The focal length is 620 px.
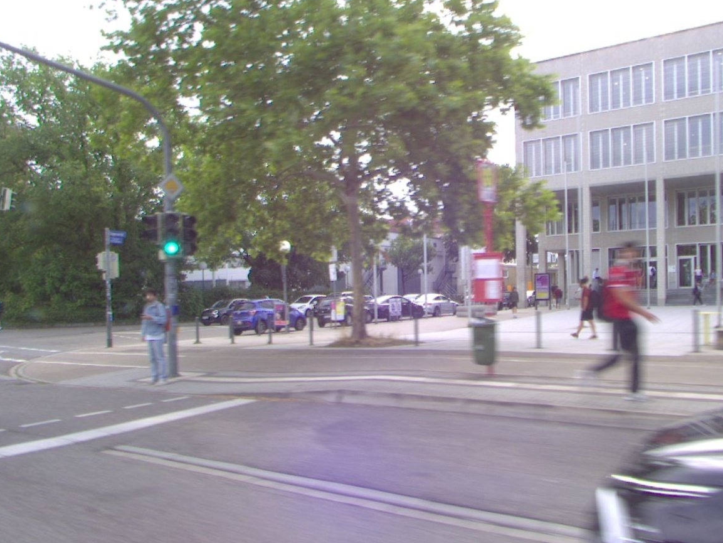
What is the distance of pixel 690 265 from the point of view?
4733cm

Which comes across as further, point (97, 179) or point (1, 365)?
point (97, 179)

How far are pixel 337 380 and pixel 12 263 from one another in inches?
1458

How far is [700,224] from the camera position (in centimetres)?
4723

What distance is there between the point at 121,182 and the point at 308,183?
2289 centimetres

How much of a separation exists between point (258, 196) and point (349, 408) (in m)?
12.5

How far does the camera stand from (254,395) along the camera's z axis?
990 centimetres

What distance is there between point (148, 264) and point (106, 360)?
23660mm

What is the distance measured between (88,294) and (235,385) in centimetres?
2987

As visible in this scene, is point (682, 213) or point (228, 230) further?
point (682, 213)

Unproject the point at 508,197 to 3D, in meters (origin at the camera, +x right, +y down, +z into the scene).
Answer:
(3.71, -1.79, 15.29)

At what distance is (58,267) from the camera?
3739cm

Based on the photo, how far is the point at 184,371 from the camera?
13.4 meters

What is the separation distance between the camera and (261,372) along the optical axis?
12451mm

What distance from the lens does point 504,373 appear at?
9.82m

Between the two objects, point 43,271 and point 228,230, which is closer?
point 228,230

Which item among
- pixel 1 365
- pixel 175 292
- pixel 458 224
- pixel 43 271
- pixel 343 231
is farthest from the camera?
pixel 175 292

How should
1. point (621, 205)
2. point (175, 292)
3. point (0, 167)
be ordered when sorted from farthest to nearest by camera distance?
point (621, 205) > point (175, 292) > point (0, 167)

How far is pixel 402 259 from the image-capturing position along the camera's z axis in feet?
222

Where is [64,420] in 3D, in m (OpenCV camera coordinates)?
(-3.99, 1.93, 8.57)

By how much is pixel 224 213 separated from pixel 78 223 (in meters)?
24.0

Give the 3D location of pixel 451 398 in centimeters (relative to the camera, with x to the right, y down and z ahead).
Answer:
(117, 159, 790)

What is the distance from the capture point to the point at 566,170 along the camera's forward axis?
4267 centimetres
